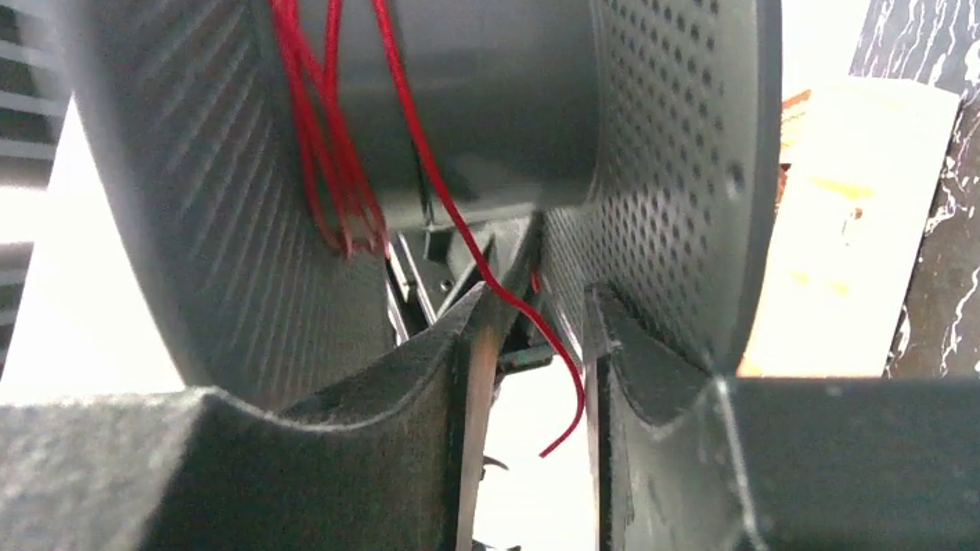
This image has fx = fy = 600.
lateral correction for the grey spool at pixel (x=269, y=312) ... Left.
